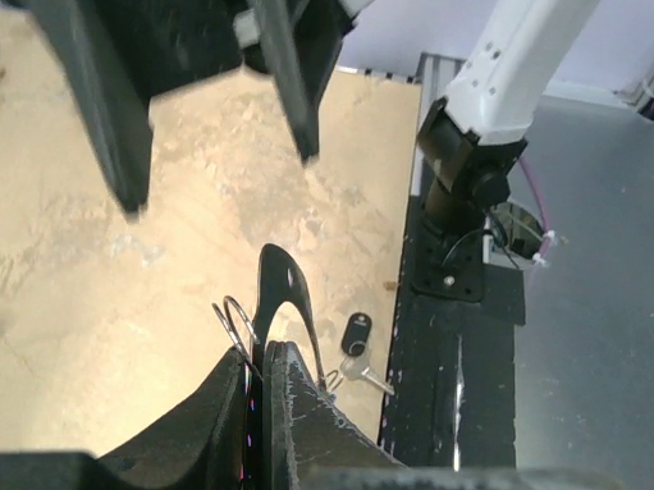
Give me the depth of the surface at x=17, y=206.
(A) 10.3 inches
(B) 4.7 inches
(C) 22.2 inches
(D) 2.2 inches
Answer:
C
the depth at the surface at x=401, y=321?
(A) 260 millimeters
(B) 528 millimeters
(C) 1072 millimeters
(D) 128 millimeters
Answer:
B
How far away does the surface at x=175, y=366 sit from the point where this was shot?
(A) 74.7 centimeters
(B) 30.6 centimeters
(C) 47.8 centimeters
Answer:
C
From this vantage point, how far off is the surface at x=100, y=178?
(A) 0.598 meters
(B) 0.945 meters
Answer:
A
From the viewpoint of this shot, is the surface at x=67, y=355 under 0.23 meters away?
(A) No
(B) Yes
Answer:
A
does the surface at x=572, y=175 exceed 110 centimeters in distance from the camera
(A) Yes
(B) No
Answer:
B
